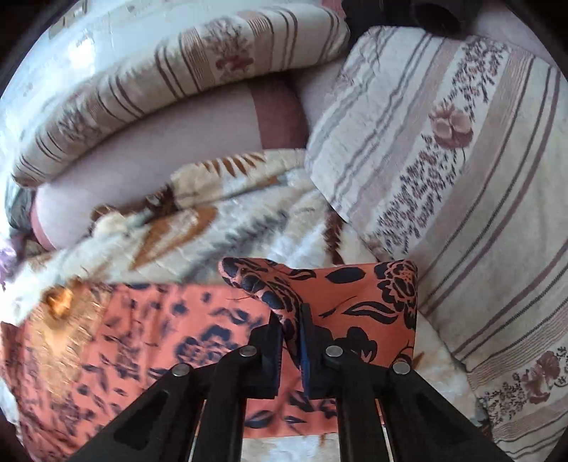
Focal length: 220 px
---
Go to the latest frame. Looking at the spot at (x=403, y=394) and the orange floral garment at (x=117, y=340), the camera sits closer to the spot at (x=403, y=394).
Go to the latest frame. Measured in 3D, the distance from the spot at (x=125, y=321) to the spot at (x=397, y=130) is 40 cm.
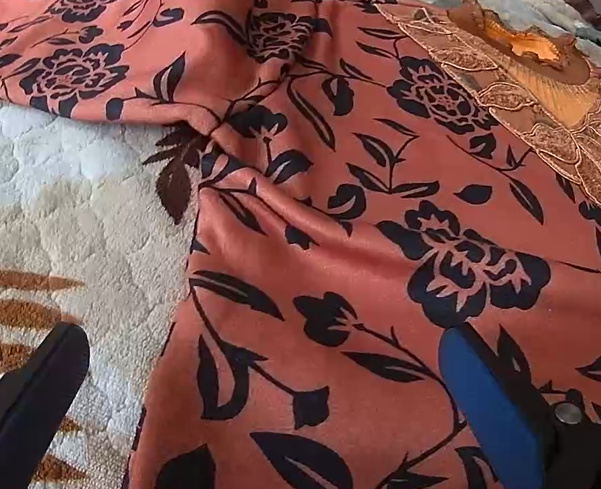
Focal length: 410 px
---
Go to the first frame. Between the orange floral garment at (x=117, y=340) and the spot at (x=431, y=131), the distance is 43 cm.
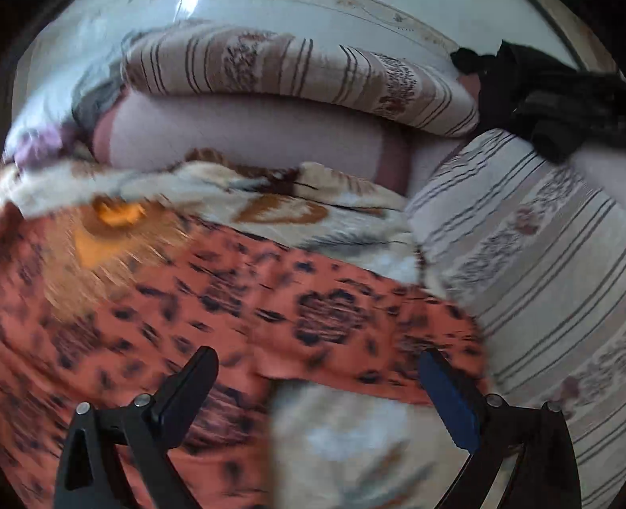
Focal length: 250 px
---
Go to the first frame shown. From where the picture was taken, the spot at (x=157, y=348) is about 20 cm away.
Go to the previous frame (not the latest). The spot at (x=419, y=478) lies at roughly 12 cm from the camera.
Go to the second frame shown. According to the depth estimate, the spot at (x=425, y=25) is 29 cm from the camera.
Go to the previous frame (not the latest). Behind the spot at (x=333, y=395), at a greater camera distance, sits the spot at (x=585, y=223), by 8 cm.
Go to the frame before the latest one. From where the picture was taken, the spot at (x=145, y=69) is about 19 cm away.
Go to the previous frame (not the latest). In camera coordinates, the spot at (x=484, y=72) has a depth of 27 cm.
